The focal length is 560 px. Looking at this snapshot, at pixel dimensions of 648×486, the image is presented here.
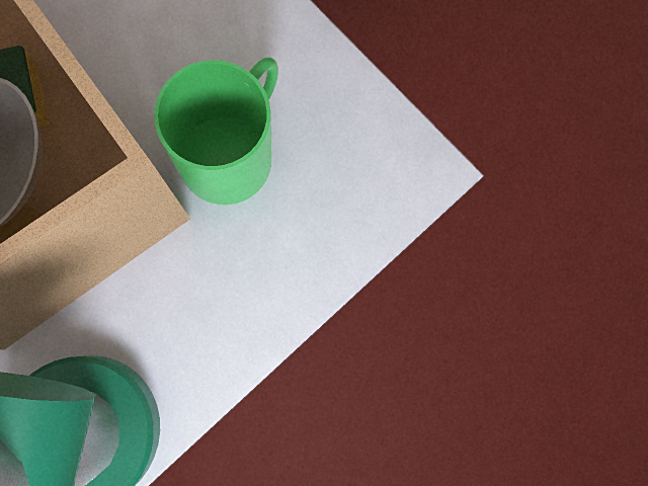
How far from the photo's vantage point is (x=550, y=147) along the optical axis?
1.316m

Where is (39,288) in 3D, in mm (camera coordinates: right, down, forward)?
(-213, 34, 411)

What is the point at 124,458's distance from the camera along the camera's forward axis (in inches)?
17.46

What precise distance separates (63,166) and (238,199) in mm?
168

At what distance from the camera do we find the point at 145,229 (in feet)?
1.496

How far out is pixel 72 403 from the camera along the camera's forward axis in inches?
11.73

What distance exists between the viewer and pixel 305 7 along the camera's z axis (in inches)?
22.17

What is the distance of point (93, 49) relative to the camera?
1.763 ft

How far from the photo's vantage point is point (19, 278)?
0.371m

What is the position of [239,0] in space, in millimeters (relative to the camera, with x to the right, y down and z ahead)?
(-85, -242, 559)

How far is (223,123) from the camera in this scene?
531 mm

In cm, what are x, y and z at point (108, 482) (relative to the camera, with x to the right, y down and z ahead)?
(-17.1, 19.1, 43.9)

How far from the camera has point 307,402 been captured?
117.2 centimetres
